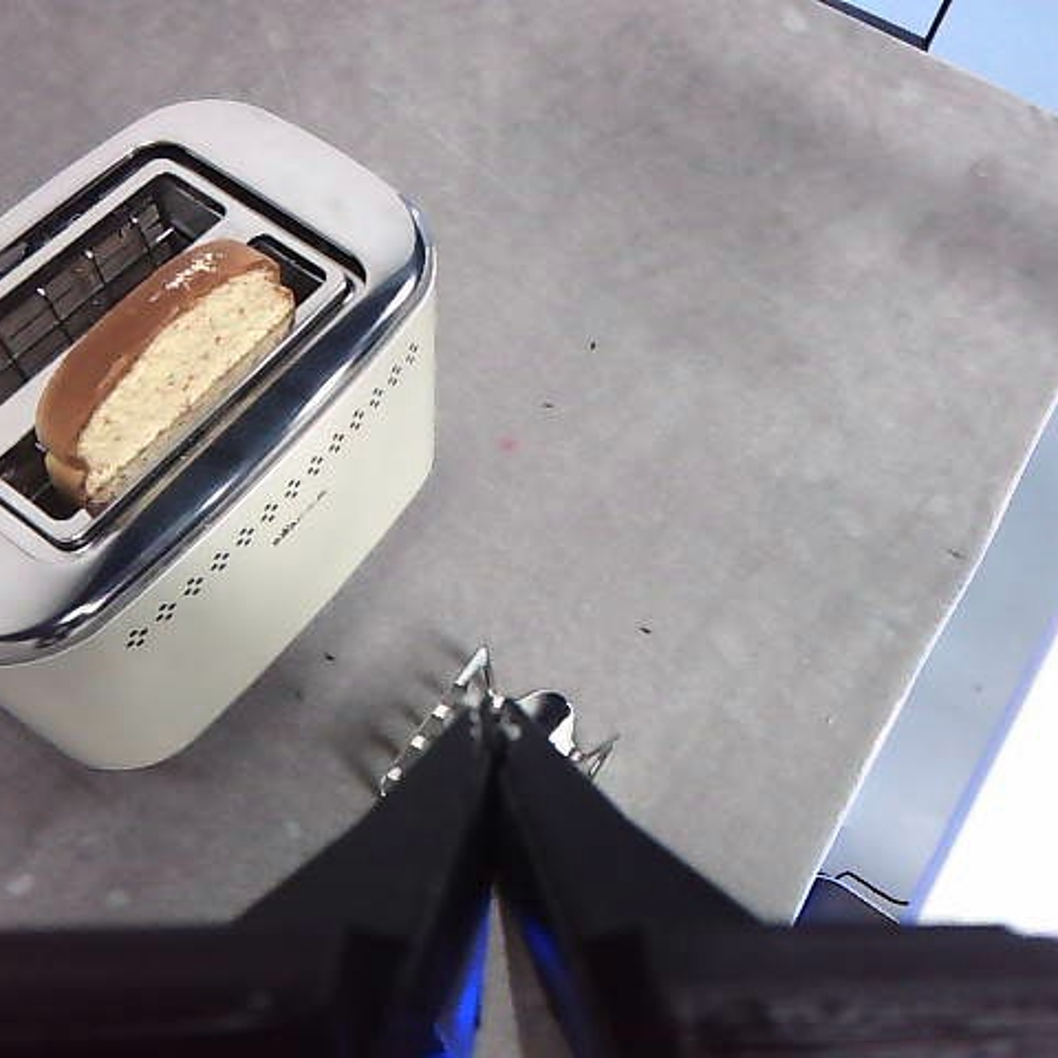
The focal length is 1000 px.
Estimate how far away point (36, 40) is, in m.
0.712
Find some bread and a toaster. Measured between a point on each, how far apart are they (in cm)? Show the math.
Bread: at (195, 329), depth ≈ 33.7 cm
Toaster: at (120, 622), depth ≈ 35.0 cm
Difference across the image ≈ 10.4 cm
Depth difference = 35.0 − 33.7 = 1.3 cm
Distance = √(difference across the image² + depth difference²) = √(10.4² + 1.3²) = 10.5 cm
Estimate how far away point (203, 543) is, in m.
0.363
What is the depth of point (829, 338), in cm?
62.9
